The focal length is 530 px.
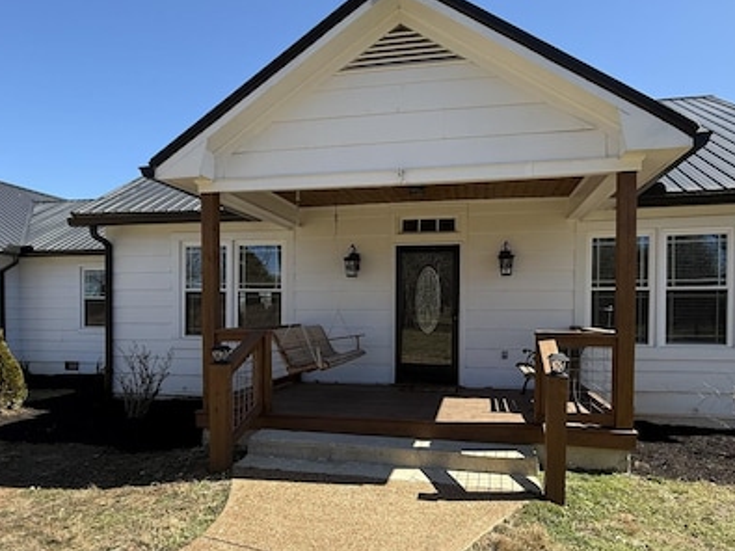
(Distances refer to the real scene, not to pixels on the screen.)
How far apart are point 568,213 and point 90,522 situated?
7.11 m

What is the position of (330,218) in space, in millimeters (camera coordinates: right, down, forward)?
(-612, -924, 9080)

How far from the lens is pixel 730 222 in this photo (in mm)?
7329

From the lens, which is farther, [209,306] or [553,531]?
[209,306]

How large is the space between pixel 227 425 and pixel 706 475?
5.09 meters

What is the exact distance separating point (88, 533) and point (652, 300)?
7.49 meters

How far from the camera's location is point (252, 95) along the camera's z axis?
6.25 meters

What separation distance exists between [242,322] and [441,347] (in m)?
3.63

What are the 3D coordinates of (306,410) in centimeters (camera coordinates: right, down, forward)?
(-77, 172, 656)

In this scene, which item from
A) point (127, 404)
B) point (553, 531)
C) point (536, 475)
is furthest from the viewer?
point (127, 404)

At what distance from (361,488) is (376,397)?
258 centimetres

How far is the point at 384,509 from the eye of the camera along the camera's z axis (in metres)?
4.34

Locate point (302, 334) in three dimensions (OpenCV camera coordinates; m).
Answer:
(-0.90, 0.85, 7.40)

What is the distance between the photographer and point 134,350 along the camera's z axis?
9.94m

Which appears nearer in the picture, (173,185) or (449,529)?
(449,529)

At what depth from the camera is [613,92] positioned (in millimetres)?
5279

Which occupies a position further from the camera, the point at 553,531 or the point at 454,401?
the point at 454,401

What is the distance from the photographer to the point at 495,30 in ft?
18.4

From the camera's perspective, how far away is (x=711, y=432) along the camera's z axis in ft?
22.8

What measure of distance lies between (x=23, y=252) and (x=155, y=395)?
6390mm

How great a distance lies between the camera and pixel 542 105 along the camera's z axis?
18.7 ft

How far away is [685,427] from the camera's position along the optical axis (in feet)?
23.7

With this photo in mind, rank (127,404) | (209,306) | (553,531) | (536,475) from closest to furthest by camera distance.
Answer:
(553,531) → (536,475) → (209,306) → (127,404)
